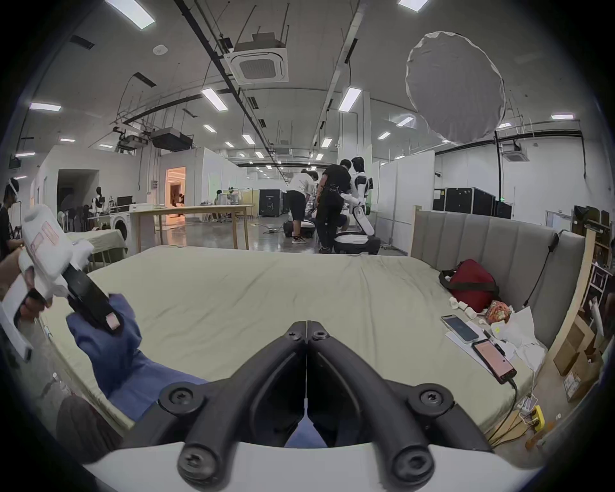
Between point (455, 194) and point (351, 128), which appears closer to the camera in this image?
point (455, 194)

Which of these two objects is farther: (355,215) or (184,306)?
(355,215)

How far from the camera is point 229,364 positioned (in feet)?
0.97

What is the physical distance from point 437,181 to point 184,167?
36.450ft

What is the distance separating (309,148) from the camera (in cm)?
781.7

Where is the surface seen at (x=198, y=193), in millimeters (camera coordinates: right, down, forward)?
(-4243, -2042, 6091)

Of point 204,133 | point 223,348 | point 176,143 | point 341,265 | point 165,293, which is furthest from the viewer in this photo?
point 204,133

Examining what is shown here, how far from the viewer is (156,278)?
62.8cm

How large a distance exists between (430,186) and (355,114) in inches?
185.62

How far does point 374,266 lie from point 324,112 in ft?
22.49

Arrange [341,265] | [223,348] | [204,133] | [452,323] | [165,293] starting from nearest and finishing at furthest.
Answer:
[223,348] → [452,323] → [165,293] → [341,265] → [204,133]

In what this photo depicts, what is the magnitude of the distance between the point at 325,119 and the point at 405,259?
718.9 cm

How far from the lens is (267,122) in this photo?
6.84 metres

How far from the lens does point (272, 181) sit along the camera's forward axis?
7754 millimetres

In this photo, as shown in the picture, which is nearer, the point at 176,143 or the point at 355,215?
the point at 355,215

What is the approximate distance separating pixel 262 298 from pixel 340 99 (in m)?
7.23

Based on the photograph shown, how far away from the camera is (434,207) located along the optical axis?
12.820 ft

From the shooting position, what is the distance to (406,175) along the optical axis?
2785 mm

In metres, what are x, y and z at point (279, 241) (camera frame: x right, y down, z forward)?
(-0.594, -0.098, 3.754)

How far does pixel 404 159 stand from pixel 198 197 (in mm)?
6895

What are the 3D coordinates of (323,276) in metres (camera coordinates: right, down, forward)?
(0.071, 0.136, 0.809)

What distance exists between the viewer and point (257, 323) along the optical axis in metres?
0.45

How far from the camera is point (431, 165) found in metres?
2.13
